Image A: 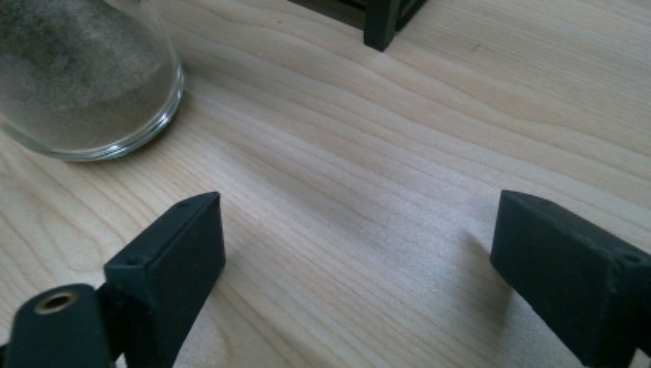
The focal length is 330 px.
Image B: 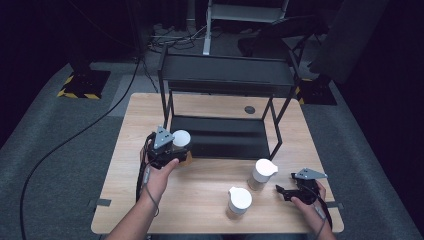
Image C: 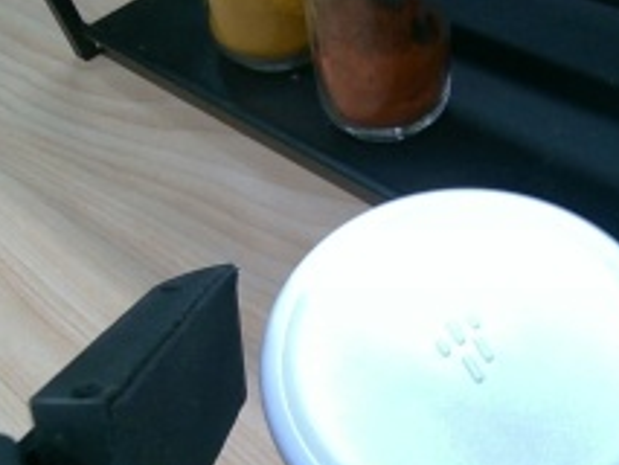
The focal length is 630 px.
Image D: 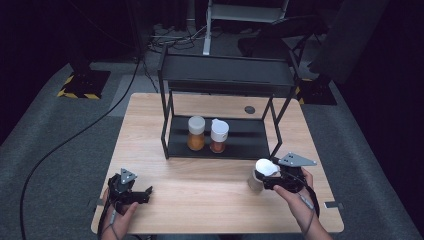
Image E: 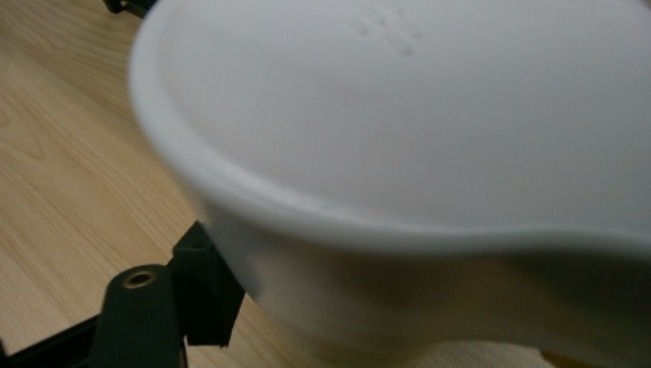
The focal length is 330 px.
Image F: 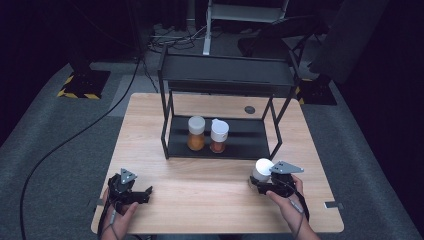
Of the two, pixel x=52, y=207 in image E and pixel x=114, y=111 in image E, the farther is pixel x=114, y=111 in image E.
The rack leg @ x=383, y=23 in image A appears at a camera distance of 13.5 centimeters.
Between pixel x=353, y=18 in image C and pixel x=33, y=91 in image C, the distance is 21.6 centimeters.
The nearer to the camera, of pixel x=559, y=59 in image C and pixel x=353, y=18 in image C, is pixel x=353, y=18 in image C.
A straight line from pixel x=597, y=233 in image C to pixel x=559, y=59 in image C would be 24.3 centimeters long.
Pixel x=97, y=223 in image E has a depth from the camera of 17.5 centimeters.
